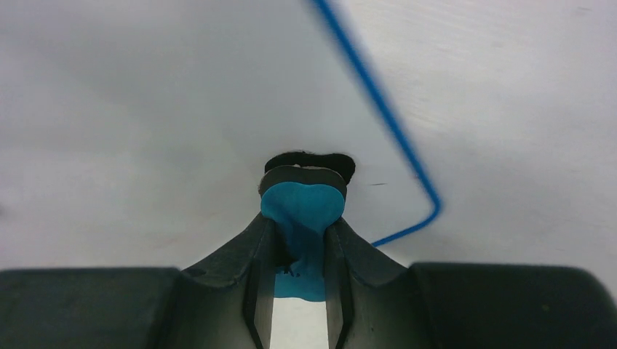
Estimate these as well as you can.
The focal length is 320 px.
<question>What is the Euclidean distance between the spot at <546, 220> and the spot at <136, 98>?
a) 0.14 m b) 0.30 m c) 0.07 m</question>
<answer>b</answer>
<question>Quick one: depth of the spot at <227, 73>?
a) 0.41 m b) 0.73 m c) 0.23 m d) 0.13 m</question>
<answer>c</answer>
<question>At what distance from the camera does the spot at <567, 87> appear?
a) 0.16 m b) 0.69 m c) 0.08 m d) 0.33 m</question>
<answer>a</answer>
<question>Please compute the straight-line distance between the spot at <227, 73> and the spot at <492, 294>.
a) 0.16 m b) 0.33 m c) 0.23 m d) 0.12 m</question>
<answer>c</answer>
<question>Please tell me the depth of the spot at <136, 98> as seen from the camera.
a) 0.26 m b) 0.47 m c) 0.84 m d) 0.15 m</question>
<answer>a</answer>
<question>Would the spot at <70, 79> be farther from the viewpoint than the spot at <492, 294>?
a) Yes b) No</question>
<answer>a</answer>
